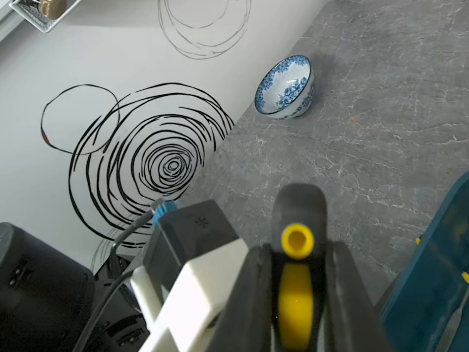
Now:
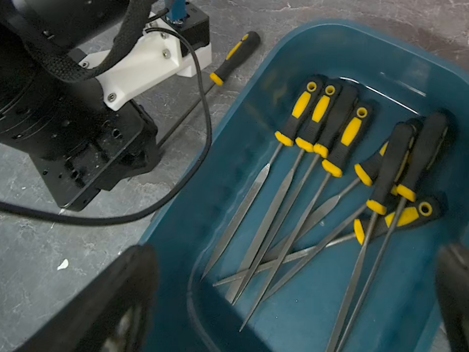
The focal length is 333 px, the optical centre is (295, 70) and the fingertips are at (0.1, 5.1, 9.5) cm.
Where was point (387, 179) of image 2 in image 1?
out of view
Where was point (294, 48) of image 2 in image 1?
out of view
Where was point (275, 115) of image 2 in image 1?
[459, 254]
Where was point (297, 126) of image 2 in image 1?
out of view
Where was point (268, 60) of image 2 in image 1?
[448, 202]
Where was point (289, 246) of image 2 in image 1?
out of view
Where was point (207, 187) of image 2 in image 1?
[401, 328]
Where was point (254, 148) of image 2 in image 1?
[442, 289]
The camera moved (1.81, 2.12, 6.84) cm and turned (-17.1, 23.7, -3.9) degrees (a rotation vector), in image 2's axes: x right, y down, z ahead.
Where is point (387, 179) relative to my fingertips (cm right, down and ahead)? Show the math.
Match in image 1: out of view, so can't triangulate
Depth by eye ≈ 23.1 cm
Right of the camera ≈ 6.4 cm
Down from the camera ≈ 7.1 cm
Offset = (right, down, depth) - fingertips = (6.4, 7.1, 23.1) - (0.1, 5.1, 9.5) = (6.3, 2.0, 13.6) cm
Between the fingers? no
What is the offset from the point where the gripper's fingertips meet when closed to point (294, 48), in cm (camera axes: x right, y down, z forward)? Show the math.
Match in image 1: out of view, so can't triangulate
Depth by eye ≈ 26.3 cm
Right of the camera = (x - centre x) · depth / focal length = (294 - 295) · 26.3 / 333 = -0.1 cm
Down from the camera = (y - centre y) · depth / focal length = (48 - 70) · 26.3 / 333 = -1.7 cm
Offset = (right, down, depth) - fingertips = (-0.1, -1.7, 26.3) - (0.1, 5.1, 9.5) = (-0.2, -6.8, 16.8) cm
Between the fingers? no
